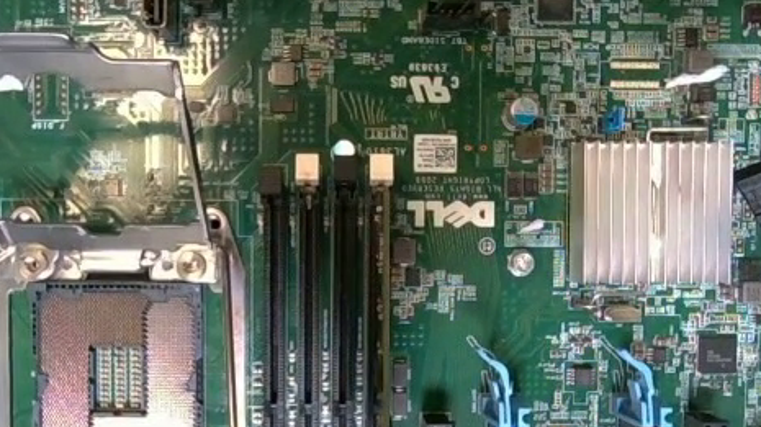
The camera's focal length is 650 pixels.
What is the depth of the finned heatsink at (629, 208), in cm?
18.3
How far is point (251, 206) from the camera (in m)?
0.196
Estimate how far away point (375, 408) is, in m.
0.196
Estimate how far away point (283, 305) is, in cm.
19.5
